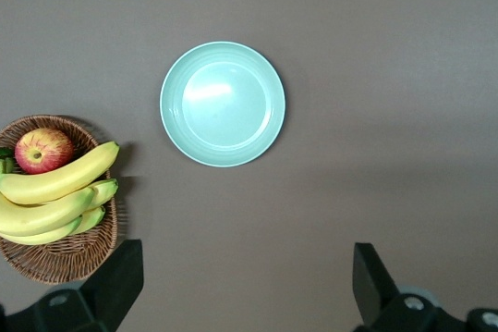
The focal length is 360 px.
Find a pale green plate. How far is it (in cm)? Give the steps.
Location: (224, 105)
Endpoints: (159, 104), (285, 104)
Span in pixels = 285 - 159 = 126 px
True span: about 20.0 cm
Distance from the camera = focal length * true span / span in pixels = 360 * 20.0 / 126 = 57.1 cm
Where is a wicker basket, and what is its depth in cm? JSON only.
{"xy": [57, 260], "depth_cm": 59.7}
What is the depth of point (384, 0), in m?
0.579
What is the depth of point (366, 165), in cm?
59.8
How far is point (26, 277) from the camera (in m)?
0.613
